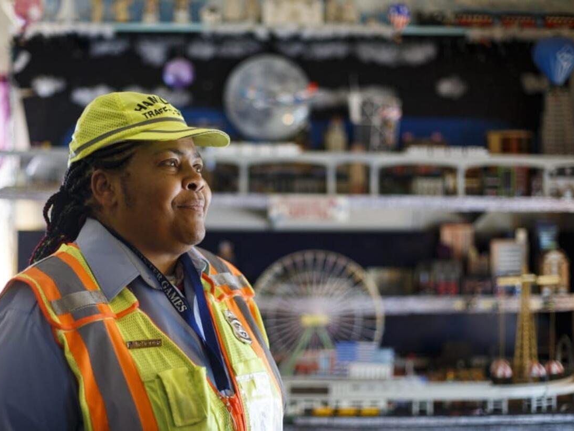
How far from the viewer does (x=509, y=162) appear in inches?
168

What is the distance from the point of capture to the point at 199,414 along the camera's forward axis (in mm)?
1286

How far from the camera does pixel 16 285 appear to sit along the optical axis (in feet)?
4.08

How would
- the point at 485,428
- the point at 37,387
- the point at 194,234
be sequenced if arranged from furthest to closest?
the point at 485,428
the point at 194,234
the point at 37,387

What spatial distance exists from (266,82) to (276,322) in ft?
4.40

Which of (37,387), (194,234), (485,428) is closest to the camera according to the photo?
(37,387)

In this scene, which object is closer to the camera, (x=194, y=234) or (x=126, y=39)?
(x=194, y=234)

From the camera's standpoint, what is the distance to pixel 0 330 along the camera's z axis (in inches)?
47.6

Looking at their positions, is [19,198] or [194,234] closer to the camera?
[194,234]

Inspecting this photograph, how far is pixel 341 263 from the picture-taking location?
4517 mm

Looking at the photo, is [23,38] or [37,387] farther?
[23,38]

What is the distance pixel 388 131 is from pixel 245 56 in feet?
3.03

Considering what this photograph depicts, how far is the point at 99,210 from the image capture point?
4.77ft

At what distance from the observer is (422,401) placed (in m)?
4.09

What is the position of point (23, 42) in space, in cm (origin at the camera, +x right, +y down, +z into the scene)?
(-147, -96, 446)

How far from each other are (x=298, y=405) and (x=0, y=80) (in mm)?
2414

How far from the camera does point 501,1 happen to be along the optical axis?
463 centimetres

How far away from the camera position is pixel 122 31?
4504 millimetres

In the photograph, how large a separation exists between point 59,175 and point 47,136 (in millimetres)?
283

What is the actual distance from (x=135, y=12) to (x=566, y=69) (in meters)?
2.43

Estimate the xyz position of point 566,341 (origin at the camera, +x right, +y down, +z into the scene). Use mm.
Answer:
(1584, 713, 4525)

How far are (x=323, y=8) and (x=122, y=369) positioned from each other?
11.9 ft

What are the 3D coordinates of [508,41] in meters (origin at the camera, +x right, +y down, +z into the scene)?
(1.27, -1.00, 4.57)
